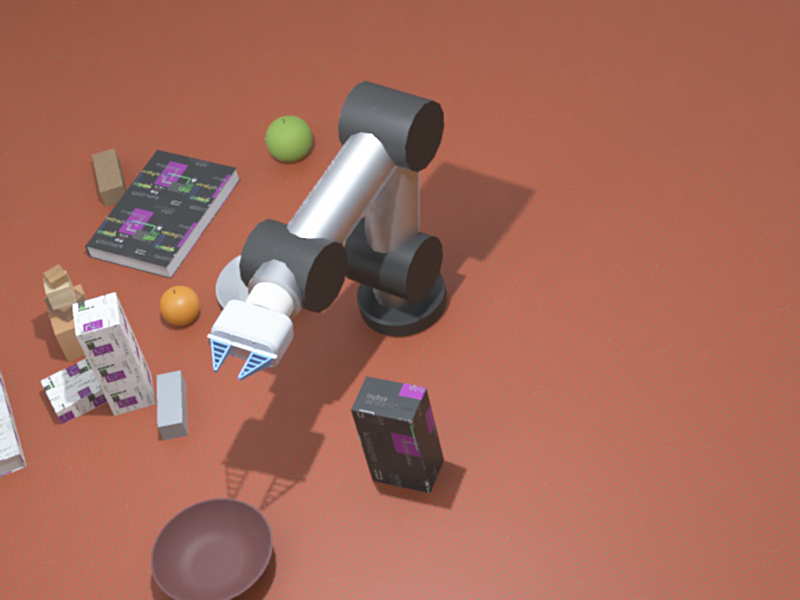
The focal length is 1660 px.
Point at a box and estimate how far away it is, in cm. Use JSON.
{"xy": [113, 353], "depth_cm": 249.1}
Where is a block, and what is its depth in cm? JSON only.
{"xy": [172, 405], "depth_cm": 254.2}
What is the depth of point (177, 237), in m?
2.79
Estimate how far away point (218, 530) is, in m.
2.41
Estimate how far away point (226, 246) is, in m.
2.80
